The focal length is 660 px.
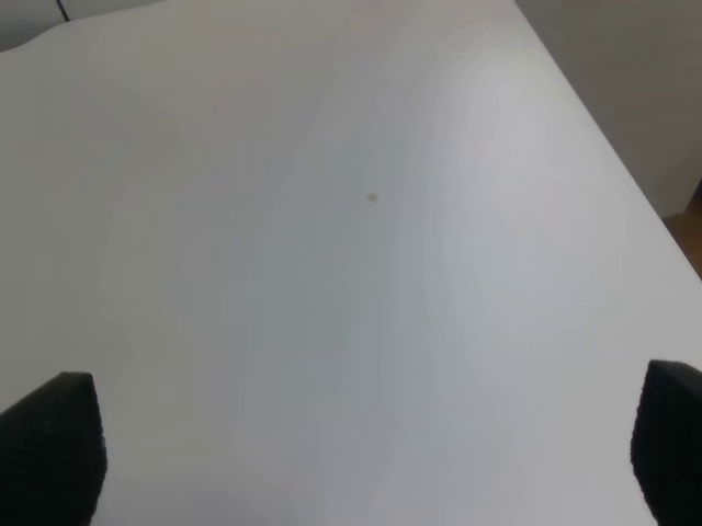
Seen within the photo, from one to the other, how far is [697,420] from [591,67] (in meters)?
0.806

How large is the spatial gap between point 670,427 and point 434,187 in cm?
32.7

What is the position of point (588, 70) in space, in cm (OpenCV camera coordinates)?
(29.6, -24.3, 82.4)

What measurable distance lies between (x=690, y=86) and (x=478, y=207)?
65.3 cm

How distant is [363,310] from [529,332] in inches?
3.52

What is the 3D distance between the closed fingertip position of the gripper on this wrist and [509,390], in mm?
225

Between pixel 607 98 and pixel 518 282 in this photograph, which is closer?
pixel 518 282

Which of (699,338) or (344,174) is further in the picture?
(344,174)

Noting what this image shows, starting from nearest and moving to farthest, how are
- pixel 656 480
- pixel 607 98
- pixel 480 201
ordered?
pixel 656 480 → pixel 480 201 → pixel 607 98

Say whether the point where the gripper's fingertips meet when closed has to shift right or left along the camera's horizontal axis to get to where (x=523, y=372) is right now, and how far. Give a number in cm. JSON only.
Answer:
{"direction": "right", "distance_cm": 8.4}

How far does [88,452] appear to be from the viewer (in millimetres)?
113

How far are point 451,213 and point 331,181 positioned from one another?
8.3 centimetres

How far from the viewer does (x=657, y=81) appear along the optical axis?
2.880ft

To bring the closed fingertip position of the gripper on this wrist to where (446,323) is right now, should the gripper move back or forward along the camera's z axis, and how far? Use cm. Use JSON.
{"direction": "forward", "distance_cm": 23.9}

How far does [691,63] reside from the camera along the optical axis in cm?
86.5

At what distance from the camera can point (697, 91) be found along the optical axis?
917 mm

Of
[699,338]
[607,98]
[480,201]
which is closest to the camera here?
[699,338]

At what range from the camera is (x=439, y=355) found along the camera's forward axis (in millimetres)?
346

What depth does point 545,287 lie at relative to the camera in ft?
1.212

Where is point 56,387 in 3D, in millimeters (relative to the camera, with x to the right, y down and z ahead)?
(-47, 19, 108)

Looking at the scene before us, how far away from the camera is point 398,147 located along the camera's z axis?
1.496 feet

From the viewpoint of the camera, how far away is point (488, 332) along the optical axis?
1.157 ft

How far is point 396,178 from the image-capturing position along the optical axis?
0.436 metres

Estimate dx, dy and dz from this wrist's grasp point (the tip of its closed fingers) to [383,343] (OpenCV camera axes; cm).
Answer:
(1.4, 1.0, 23.4)

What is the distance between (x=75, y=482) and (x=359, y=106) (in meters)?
0.411

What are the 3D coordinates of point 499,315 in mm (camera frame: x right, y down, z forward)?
(82, 26, 360)

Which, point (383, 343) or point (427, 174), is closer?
point (383, 343)
